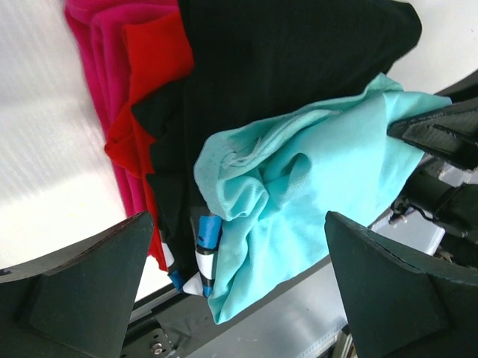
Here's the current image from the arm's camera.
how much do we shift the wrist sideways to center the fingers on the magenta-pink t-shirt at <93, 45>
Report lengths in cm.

Roughly 8.2 centimeters left for the magenta-pink t-shirt at <93, 45>.

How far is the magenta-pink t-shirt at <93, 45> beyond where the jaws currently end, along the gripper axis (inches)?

It's 3.2 inches.

